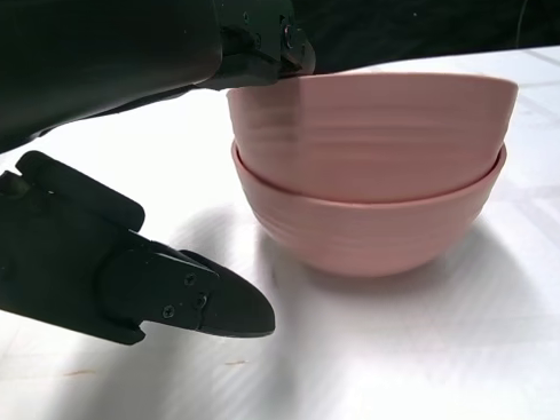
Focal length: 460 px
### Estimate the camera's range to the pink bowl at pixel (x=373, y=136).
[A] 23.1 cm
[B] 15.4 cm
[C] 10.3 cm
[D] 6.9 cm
B

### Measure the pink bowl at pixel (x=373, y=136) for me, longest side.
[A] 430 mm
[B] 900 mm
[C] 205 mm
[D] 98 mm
D

